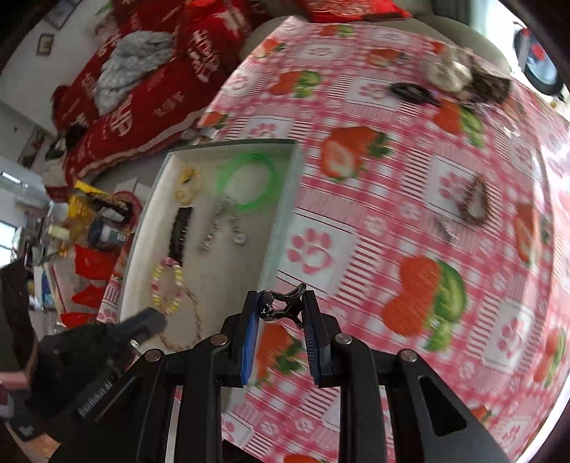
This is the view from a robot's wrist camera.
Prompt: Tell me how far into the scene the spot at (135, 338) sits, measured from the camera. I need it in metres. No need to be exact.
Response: 0.13

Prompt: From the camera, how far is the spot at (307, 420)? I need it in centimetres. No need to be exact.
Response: 17

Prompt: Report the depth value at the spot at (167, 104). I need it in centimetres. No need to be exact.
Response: 86

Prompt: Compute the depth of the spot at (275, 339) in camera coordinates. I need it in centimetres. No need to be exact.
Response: 20

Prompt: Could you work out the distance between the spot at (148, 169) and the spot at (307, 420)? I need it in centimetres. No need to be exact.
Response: 156

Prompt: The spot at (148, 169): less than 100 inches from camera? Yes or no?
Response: Yes.

